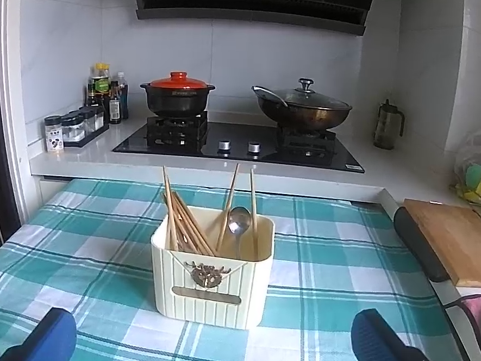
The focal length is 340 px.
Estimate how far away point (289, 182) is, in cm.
85.2
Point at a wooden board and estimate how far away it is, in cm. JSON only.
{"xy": [466, 250], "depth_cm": 51.1}
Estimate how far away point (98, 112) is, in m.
1.139
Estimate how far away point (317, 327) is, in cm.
47.1
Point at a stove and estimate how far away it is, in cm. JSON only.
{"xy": [235, 147], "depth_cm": 103.7}
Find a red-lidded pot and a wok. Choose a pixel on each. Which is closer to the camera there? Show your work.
Red-lidded pot: at (177, 96), depth ≈ 101.8 cm
Wok: at (302, 106), depth ≈ 92.4 cm
Compare the depths: 92.4 < 101.8
Closer: wok
